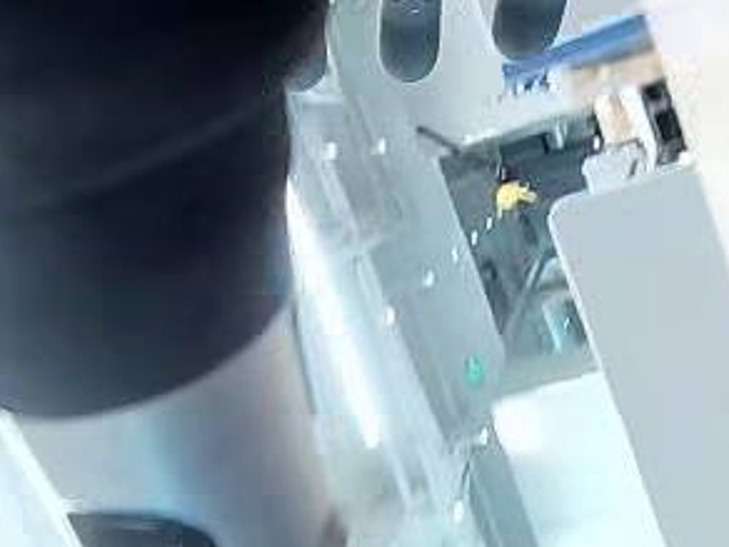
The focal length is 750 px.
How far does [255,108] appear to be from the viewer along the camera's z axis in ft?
0.20

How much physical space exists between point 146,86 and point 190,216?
12 millimetres

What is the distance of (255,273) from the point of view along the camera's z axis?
0.223 feet

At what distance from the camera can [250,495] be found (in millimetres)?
78

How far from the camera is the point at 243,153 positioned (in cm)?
6.2

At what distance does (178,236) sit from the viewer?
0.06 m

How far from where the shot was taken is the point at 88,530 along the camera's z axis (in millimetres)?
81

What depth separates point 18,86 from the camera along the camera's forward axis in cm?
5.4

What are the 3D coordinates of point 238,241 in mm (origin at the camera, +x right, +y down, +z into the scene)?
(-11, -3, 66)

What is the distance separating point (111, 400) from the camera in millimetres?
71

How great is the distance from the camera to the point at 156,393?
0.07 m

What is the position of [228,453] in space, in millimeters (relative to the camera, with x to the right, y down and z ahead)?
(-14, 18, 75)

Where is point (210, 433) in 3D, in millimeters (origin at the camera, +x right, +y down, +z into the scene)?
(-15, 16, 74)
